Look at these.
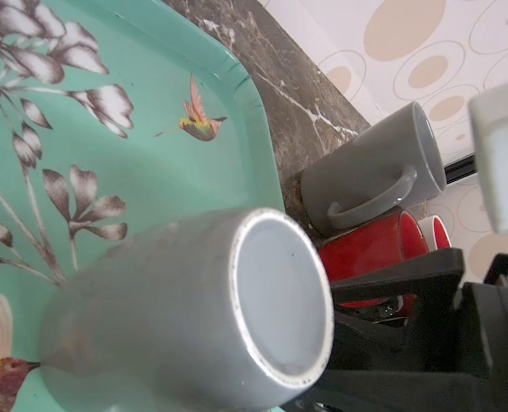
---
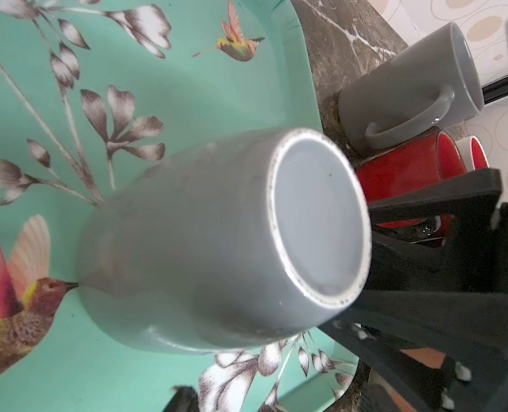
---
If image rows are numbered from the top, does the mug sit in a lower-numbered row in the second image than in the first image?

yes

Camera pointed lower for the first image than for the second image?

no

